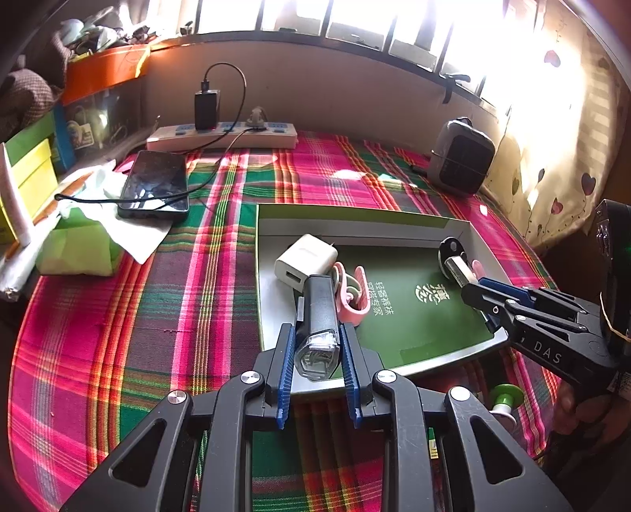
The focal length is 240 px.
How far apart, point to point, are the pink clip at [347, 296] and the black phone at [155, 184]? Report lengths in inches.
They're about 8.9 inches apart.
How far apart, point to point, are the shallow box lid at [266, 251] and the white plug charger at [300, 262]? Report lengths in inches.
They're about 1.7 inches apart.
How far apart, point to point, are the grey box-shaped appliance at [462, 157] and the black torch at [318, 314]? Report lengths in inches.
They're about 15.2 inches apart.
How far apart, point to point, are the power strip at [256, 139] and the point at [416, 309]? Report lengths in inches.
They're about 13.0 inches apart.
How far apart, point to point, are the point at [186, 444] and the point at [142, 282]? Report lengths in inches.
They're about 6.0 inches apart.
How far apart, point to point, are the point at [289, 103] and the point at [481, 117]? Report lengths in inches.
They're about 19.8 inches apart.
